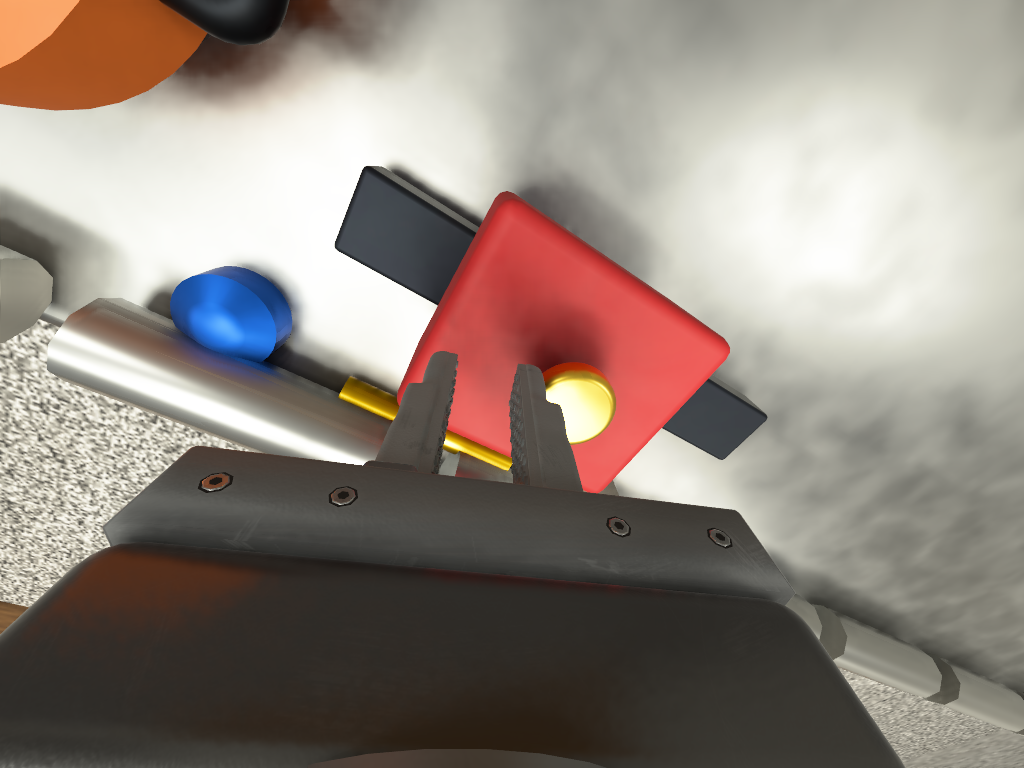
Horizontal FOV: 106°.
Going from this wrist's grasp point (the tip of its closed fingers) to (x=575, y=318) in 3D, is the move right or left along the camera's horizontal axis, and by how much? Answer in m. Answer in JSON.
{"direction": "right", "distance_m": 0.042}

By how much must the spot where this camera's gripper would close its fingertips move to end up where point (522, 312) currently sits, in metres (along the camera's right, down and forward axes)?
(0.016, -0.031, 0.016)

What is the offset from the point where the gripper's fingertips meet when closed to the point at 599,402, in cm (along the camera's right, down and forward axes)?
(5.0, 1.0, 0.6)

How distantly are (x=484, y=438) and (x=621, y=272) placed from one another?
0.363 feet

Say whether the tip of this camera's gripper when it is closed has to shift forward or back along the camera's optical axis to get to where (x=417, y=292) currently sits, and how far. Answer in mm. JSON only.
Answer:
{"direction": "forward", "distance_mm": 97}

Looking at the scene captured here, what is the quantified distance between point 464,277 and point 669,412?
13.1cm

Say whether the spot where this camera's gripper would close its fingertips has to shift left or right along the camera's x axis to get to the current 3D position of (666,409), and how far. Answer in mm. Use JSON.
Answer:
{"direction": "right", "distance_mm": 96}

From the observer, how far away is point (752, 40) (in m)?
0.234

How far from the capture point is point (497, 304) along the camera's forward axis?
6.96 inches

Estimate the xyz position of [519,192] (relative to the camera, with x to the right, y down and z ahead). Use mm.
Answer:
(5, -134, 268)

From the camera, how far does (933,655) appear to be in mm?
584

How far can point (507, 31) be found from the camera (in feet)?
0.744

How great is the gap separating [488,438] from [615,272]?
10.8 cm

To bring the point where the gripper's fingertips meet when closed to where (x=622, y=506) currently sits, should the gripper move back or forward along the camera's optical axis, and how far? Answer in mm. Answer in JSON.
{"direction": "back", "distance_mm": 86}

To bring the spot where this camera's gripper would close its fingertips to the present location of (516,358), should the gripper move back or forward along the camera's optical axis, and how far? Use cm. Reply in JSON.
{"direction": "forward", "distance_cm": 2.7}

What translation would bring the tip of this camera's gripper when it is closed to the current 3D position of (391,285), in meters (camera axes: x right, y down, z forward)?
(-0.081, -0.073, 0.131)

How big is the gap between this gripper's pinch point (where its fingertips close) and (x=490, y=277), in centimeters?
4.6

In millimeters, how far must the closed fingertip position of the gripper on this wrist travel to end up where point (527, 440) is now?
56

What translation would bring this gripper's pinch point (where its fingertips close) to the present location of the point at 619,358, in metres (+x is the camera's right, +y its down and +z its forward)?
(0.066, -0.011, 0.030)

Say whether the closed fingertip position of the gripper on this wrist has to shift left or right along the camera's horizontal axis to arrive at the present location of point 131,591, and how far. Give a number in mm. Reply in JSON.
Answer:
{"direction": "left", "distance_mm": 35}
